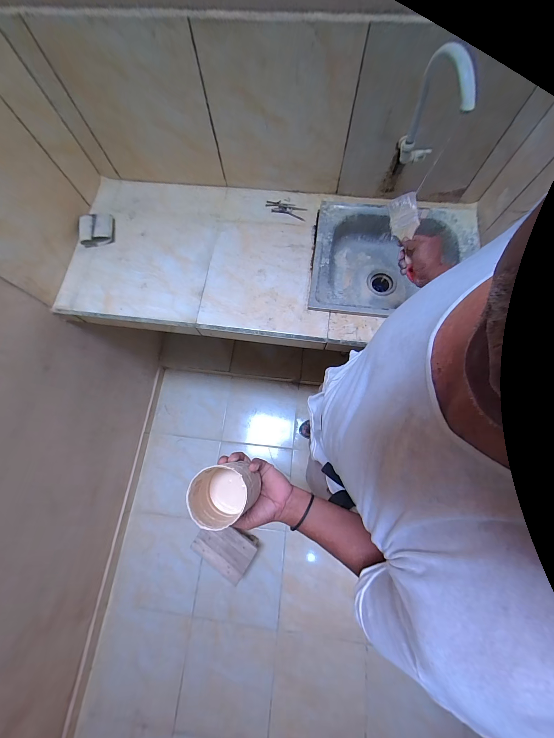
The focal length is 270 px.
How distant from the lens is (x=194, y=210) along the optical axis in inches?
37.12

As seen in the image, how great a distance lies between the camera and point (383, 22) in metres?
0.532

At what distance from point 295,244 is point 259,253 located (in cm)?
12.5

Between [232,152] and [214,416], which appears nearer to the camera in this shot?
[232,152]

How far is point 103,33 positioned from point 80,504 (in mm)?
1480

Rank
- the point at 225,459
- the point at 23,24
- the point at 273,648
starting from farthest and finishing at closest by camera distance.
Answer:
the point at 273,648, the point at 23,24, the point at 225,459

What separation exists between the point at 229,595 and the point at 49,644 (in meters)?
0.690

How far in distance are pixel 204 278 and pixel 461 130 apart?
0.770m

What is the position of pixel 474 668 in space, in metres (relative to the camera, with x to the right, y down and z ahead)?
(0.112, 0.170, 0.152)

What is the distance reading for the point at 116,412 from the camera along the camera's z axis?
1172 millimetres

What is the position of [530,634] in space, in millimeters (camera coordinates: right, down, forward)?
(132, 139, 139)

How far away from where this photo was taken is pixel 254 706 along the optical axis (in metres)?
1.168

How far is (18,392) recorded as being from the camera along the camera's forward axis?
793mm

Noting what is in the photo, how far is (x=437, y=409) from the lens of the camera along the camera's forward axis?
21.2 cm

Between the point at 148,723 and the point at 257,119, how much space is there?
2.365 metres

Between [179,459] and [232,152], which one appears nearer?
[232,152]

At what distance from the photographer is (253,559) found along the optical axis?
48.17 inches

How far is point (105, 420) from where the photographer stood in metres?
1.129

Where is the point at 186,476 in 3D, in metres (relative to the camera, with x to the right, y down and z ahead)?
(-0.488, 0.582, 1.444)

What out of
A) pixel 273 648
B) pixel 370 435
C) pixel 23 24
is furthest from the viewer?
pixel 273 648

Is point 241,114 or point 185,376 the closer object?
point 241,114

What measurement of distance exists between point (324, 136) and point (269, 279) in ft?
1.424

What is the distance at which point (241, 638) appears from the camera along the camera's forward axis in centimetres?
122.7
